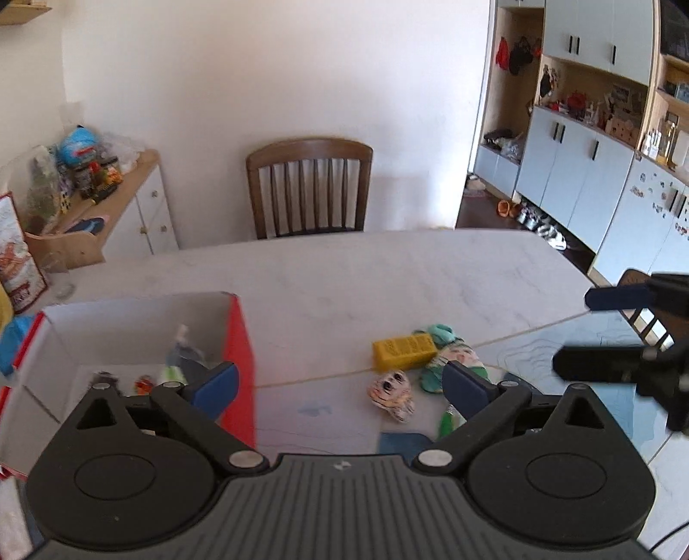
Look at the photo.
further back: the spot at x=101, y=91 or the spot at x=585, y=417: The spot at x=101, y=91.
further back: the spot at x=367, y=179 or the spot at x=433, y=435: The spot at x=367, y=179.
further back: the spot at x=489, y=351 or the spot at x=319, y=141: The spot at x=319, y=141.
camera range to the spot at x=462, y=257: 575 mm.
